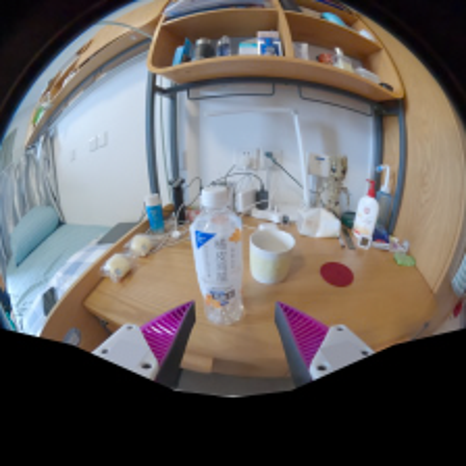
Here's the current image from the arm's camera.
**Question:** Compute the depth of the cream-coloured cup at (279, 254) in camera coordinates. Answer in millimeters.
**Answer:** 305 mm

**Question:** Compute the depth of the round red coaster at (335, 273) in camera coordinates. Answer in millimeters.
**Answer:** 355 mm

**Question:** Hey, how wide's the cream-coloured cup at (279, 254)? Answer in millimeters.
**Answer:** 71 mm

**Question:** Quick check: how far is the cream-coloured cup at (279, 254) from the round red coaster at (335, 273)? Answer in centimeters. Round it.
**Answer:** 17 cm

